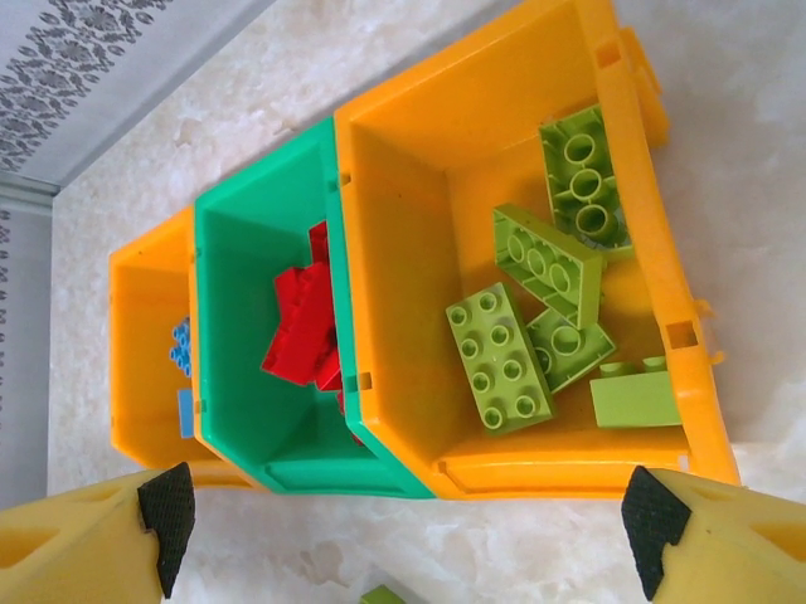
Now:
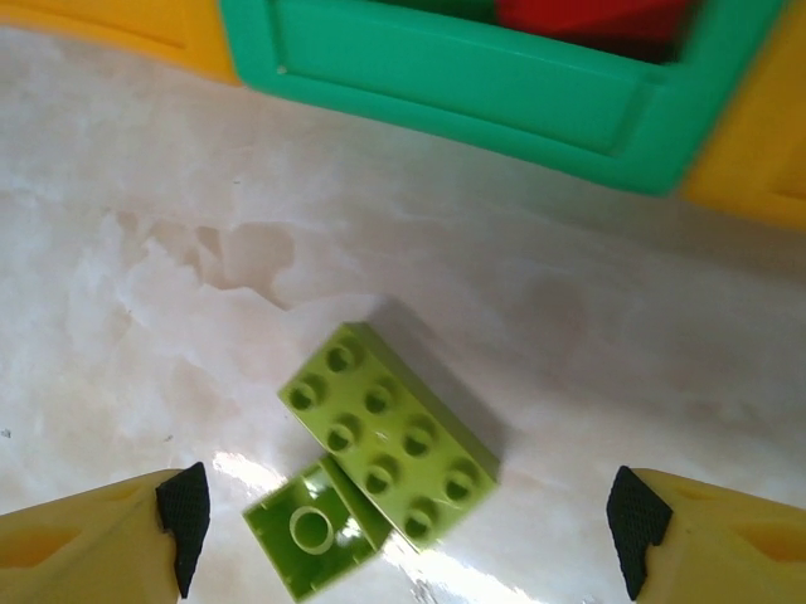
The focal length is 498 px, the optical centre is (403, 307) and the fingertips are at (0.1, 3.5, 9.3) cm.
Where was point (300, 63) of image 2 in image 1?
[290, 484]
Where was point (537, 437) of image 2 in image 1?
out of view
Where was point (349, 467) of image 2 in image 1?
out of view
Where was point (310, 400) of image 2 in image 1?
out of view
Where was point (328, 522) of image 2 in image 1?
out of view
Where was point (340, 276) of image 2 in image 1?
[364, 560]
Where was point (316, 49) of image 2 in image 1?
[291, 479]
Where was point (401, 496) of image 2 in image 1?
out of view
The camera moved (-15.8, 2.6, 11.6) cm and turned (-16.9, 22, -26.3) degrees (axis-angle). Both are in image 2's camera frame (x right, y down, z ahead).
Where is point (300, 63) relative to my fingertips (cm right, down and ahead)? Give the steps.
Same point in image 1: (290, 484)
Lens distortion: small
With the camera's turn undone = (290, 484) rotated by (16.9, -22, 26.3) degrees = (26, 227)
Shift in x = 26 − 300 = -274 px
Pixels from centre = 26 − 403 = -377 px
Depth = (focal length × move right − pixels from centre × move ahead) / shift = (498 × (-15.8) − (-377) × 11.6) / (-274) = (-7868.4 − (-4373.2)) / (-274) = -3495.2 / (-274) = 12.8 cm
Right of the camera = (x − centre x) × depth / focal length = (300 − 403) × 12.8 / 498 = -2.6 cm
Down from the camera = (y − centre y) × depth / focal length = (63 − 307) × 12.8 / 498 = -6.3 cm
From the fingertips = (right, down, depth) − fingertips = (-2.6, -6.3, 12.8) − (0.1, 3.5, 9.3) = (-2.7, -9.8, 3.5) cm
Between the fingers? no
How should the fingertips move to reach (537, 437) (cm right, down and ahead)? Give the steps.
Same point in image 1: out of view, so can't triangulate
Estimated depth ≈ 15.0 cm
Right of the camera = (x − centre x) × depth / focal length = (537 − 403) × 15.0 / 498 = 4.0 cm
Down from the camera = (y − centre y) × depth / focal length = (437 − 307) × 15.0 / 498 = 3.9 cm
From the fingertips = (right, down, depth) − fingertips = (4.0, 3.9, 15.0) − (0.1, 3.5, 9.3) = (3.9, 0.4, 5.7) cm
Between the fingers? no
